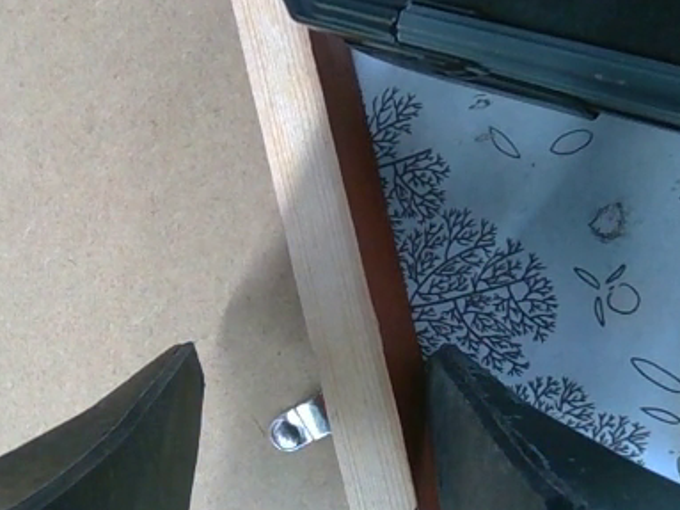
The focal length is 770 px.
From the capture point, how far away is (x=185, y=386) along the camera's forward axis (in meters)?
0.130

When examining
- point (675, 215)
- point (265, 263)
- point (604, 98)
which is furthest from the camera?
point (265, 263)

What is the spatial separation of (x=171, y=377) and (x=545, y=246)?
7.2cm

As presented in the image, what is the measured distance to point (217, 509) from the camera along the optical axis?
0.165 m

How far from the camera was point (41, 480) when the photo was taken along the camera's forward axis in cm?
8.0

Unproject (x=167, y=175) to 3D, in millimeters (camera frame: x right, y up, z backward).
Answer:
(-37, 17, -165)

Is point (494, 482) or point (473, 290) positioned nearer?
point (494, 482)

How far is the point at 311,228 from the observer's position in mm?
141

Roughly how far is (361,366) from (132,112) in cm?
7.7

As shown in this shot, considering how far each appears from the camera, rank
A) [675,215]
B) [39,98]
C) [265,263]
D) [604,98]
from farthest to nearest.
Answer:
[39,98] → [265,263] → [675,215] → [604,98]

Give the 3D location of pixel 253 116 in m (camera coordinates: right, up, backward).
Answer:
(-0.018, 0.028, -0.155)

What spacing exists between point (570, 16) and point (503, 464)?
0.052m

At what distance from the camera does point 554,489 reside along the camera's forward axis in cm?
7.8

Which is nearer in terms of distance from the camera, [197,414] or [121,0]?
[197,414]

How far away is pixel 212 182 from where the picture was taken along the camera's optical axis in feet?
0.525

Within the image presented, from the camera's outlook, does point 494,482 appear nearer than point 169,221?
Yes

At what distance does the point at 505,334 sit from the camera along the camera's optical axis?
0.147 meters

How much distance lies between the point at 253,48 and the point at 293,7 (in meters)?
0.039

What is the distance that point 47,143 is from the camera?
0.178 m

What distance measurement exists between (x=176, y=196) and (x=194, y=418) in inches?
1.99

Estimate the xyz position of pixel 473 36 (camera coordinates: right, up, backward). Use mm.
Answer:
(16, 26, -94)

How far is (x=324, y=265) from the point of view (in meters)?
0.141

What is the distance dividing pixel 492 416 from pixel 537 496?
0.026 m
